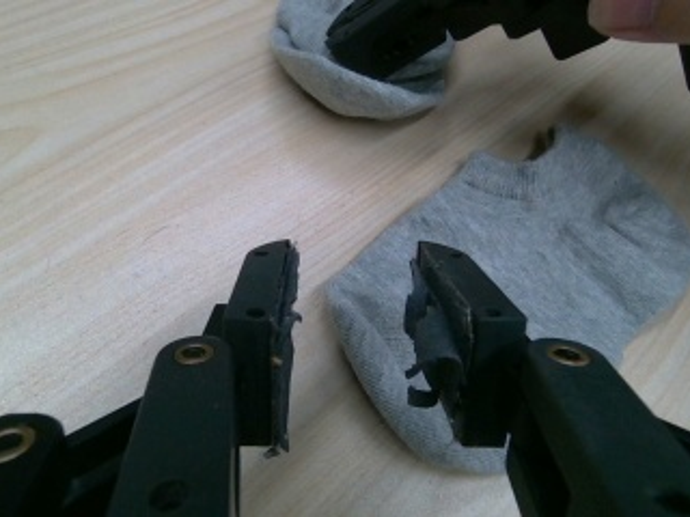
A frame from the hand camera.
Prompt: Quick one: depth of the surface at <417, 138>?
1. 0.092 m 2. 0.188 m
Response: 2

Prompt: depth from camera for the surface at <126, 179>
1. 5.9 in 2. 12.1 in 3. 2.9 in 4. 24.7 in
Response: 1

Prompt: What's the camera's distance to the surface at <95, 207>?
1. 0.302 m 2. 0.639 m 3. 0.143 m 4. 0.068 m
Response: 3

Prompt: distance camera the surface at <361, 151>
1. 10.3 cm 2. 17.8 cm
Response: 2

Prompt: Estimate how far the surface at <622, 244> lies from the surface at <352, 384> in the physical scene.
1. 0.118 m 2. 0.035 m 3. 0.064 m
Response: 1

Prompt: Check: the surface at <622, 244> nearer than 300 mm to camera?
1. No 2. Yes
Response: 2

